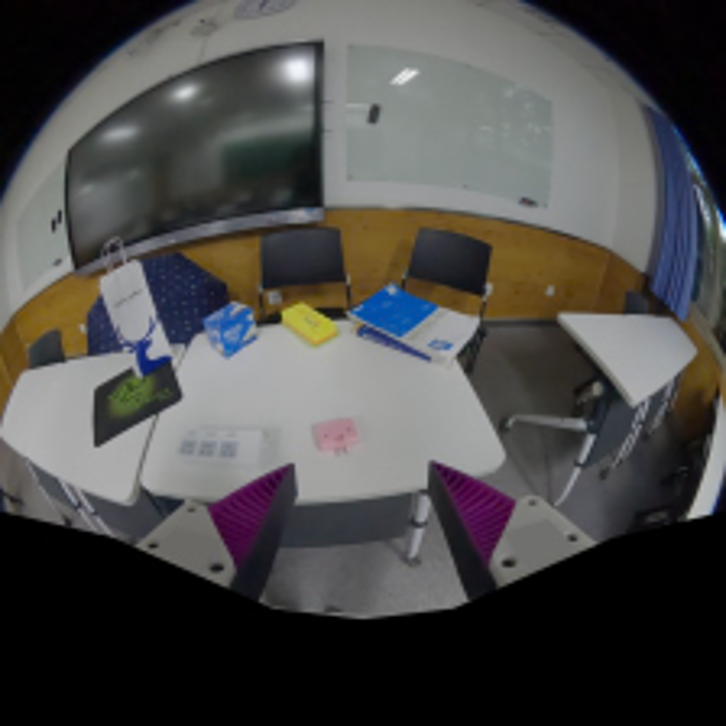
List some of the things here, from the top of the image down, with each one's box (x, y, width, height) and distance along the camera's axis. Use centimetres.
1. black chair: [402, 227, 91, 146], 147.0 cm
2. black chair: [259, 227, 91, 97], 143.3 cm
3. white paper bag: [100, 240, 72, 136], 63.4 cm
4. blue book: [350, 285, 88, 52], 83.2 cm
5. blue and white box: [204, 301, 52, 56], 66.3 cm
6. yellow box: [282, 305, 55, 42], 75.2 cm
7. blue book: [357, 324, 74, 39], 76.4 cm
8. pink case: [314, 418, 46, 33], 51.5 cm

